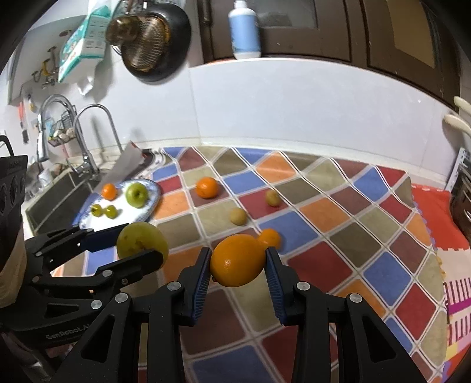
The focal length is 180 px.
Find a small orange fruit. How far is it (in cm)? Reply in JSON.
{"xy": [238, 259], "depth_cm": 10.3}
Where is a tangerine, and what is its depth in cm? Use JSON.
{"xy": [268, 237], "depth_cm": 22.3}
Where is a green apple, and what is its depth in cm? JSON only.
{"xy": [136, 192], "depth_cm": 31.1}
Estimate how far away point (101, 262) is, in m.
0.228
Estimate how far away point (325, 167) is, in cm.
34.4
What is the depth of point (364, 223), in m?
0.251
